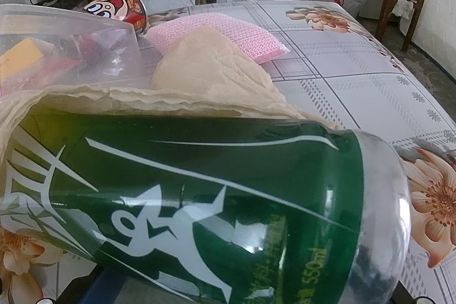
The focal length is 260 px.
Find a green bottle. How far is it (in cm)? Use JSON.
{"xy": [281, 224], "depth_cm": 5.7}
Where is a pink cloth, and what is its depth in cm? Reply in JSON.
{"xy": [253, 40], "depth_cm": 20.0}
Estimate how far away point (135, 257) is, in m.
0.068
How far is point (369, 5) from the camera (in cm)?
128.0
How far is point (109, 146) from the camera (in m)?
0.068
